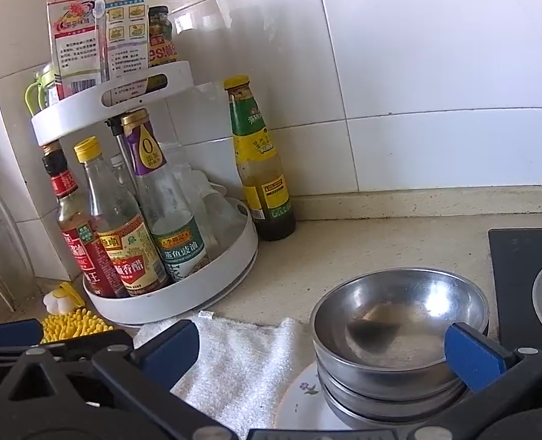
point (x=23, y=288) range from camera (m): 0.606
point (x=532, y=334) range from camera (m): 0.297
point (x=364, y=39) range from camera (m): 0.520
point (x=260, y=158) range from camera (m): 0.580
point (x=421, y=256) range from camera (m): 0.481
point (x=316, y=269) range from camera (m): 0.518
